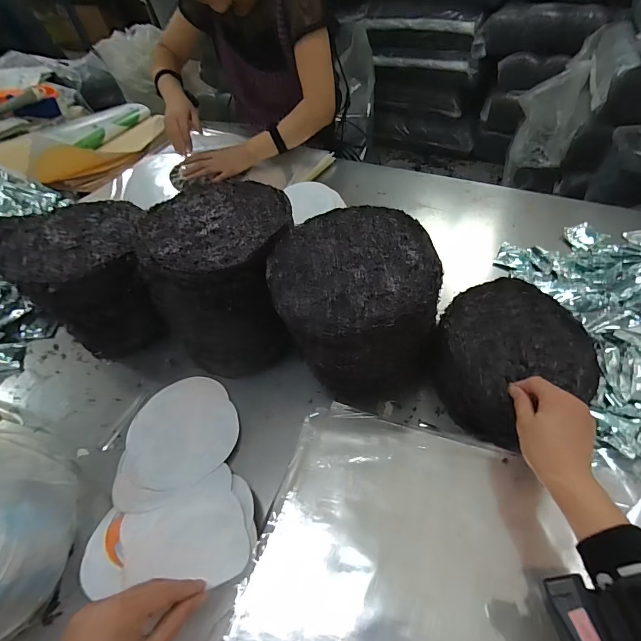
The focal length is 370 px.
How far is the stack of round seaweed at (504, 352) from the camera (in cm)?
52.3
